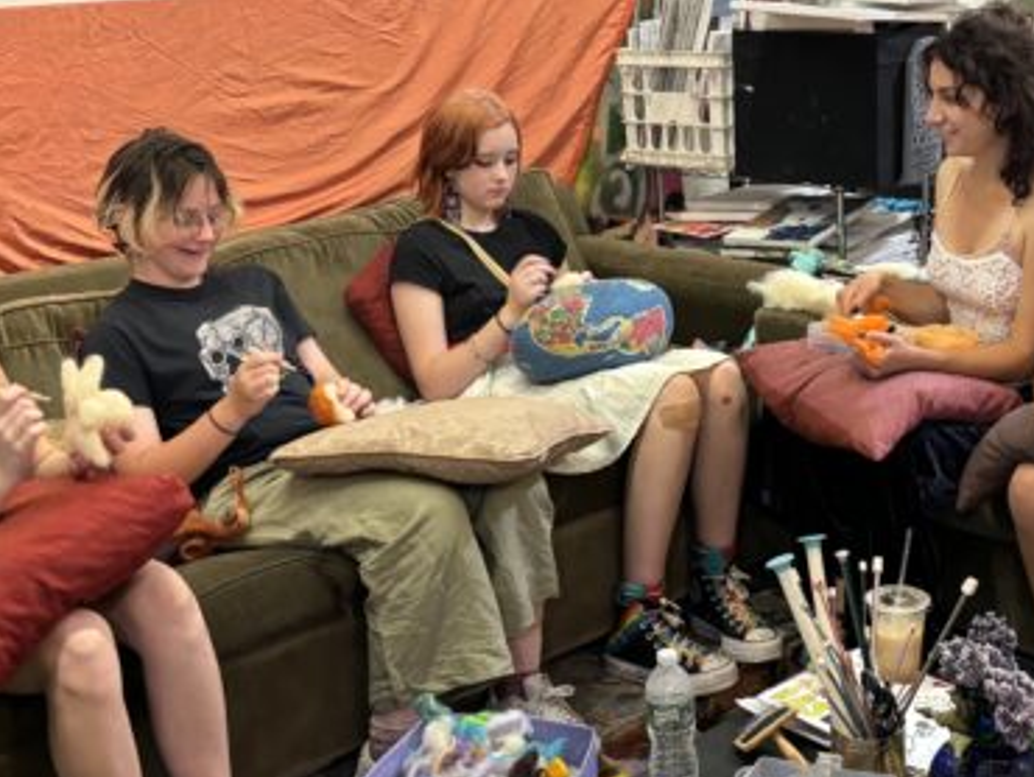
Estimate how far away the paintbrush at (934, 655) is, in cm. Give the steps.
Edge pixels: (975, 576), (903, 714)
Real size across the line of sight ≈ 19.9 cm
Apparent size = √((975 - 903)² + (714 - 576)²) = 156 px
Focal length ≈ 1600 px
Distance from the camera = focal length × real size / apparent size = 1600 × 19.9 / 156 = 204.1 cm
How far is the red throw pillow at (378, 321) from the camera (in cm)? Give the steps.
Edge pixels: (387, 240), (405, 385)
Real size across the line of sight ≈ 27.9 cm
Apparent size = √((405 - 387)² + (385 - 240)²) = 146 px
Distance from the camera = focal length × real size / apparent size = 1600 × 27.9 / 146 = 305.8 cm
